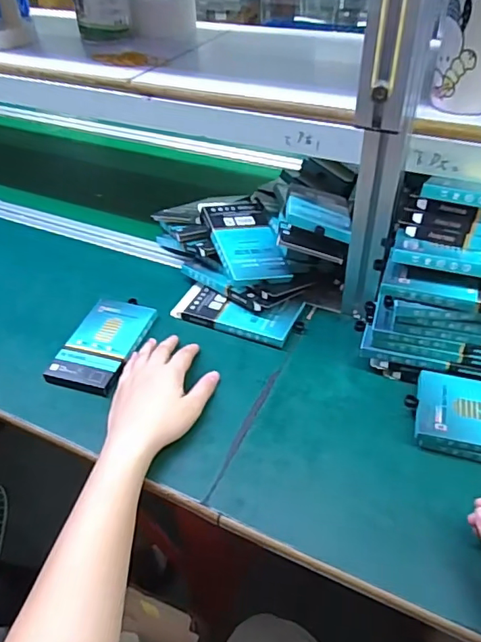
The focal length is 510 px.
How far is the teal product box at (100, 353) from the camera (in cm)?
59.4
